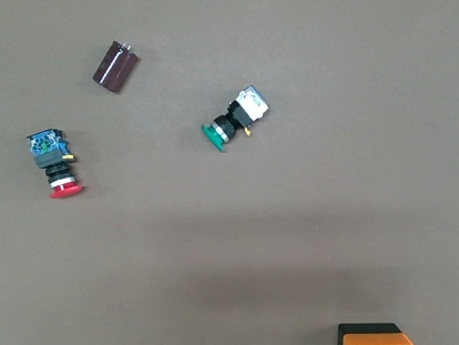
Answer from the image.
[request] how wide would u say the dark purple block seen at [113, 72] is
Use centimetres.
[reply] 3.0
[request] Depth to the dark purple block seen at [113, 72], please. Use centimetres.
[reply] 49.0
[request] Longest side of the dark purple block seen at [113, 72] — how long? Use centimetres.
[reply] 5.2
